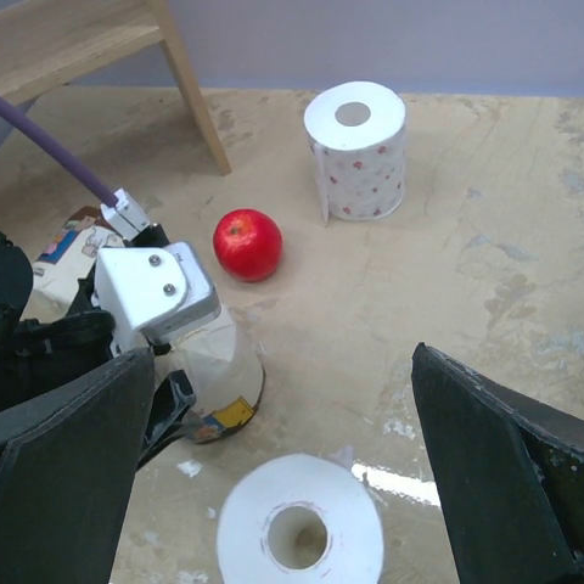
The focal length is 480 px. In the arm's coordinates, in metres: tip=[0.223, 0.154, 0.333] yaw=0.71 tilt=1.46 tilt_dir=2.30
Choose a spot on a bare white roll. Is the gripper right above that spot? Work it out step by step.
Bare white roll: at (298, 522)
Where the gripper would land: (347, 493)
Gap right in the picture ≈ -0.036 m
Gap up in the picture ≈ -0.015 m
Picture right, in the arm's axes = (cos(yaw), sin(yaw)) = (cos(0.71), sin(0.71)) = (0.758, 0.652)
Picture up, in the arm's axes = (-sin(yaw), cos(yaw)) = (-0.652, 0.758)
Move = gap right * picture right + gap up * picture up = -0.036 * (0.758, 0.652) + (-0.015) * (-0.652, 0.758) = (-0.018, -0.035) m
New position = tip + move = (0.223, 0.154) + (-0.018, -0.035) = (0.205, 0.119) m
Length of the move = sqrt((-0.018)^2 + (-0.035)^2) = 0.039 m
Lined up (within 0.02 m)? 0.039 >= 0.02, so no
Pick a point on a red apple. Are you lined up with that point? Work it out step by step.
Red apple: at (247, 237)
Where the gripper would land: (347, 493)
Gap right in the picture ≈ -0.090 m
Gap up in the picture ≈ 0.266 m
Picture right, in the arm's axes = (cos(yaw), sin(yaw)) = (cos(0.71), sin(0.71)) = (0.758, 0.652)
Picture up, in the arm's axes = (-sin(yaw), cos(yaw)) = (-0.652, 0.758)
Move = gap right * picture right + gap up * picture up = -0.090 * (0.758, 0.652) + 0.266 * (-0.652, 0.758) = (-0.242, 0.143) m
New position = tip + move = (0.223, 0.154) + (-0.242, 0.143) = (-0.019, 0.297) m
Length of the move = sqrt((-0.242)^2 + 0.143^2) = 0.281 m
Lined up (within 0.02 m)? 0.281 >= 0.02, so no
